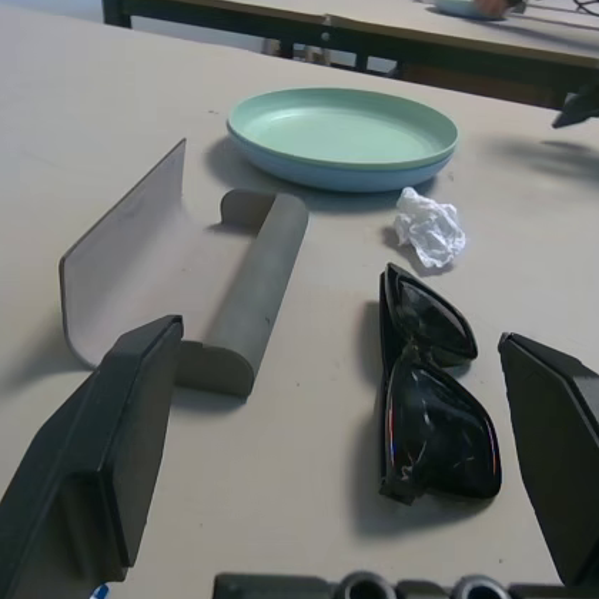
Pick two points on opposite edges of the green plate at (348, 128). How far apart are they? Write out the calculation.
Real span ≈ 19.2 cm
Edge pixels: (230, 118), (457, 138)
Apparent span = sqrt((457 - 230)^2 + (138 - 118)^2) = 228 px
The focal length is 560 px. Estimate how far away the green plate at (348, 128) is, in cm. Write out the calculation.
Distance = focal length * real span / apparent span = 560 * 19.2 / 228 = 47.2 cm
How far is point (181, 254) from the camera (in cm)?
34.2
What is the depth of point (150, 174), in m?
0.301
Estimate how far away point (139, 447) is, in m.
0.094
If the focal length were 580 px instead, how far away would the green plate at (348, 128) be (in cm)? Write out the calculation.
Distance = focal length * real span / apparent span = 580 * 19.2 / 228 = 48.8 cm
